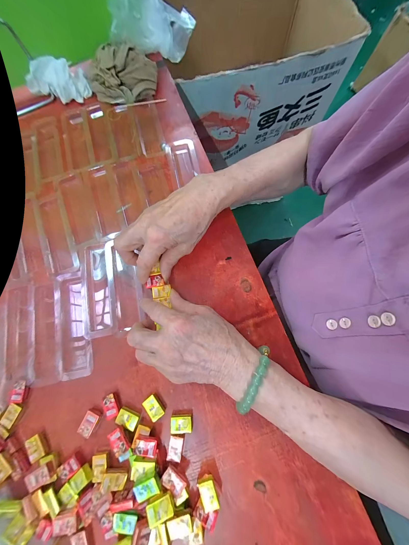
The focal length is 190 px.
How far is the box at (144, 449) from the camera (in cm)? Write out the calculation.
Endpoints: (134, 447), (157, 447)
Physical span ≈ 2.7 cm
Apparent span = 157 − 134 = 23 px
Depth = focal length × physical span / apparent span = 190 × 2.7 / 23 = 22.3 cm
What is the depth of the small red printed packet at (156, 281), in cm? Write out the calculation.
Endpoints: (145, 284), (164, 280)
Physical span ≈ 2.6 cm
Apparent span = √((164 − 145)² + (284 − 280)²) = 19 px
Depth = focal length × physical span / apparent span = 190 × 2.6 / 19 = 26.0 cm
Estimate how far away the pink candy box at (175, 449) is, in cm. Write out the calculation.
Endpoints: (177, 436), (173, 462)
Physical span ≈ 3.1 cm
Apparent span = √((177 − 173)² + (462 − 436)²) = 26 px
Depth = focal length × physical span / apparent span = 190 × 3.1 / 26 = 22.7 cm
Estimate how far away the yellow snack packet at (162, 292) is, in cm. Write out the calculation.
Endpoints: (151, 291), (170, 291)
Physical span ≈ 2.6 cm
Apparent span = 170 − 151 = 19 px
Depth = focal length × physical span / apparent span = 190 × 2.6 / 19 = 26.0 cm
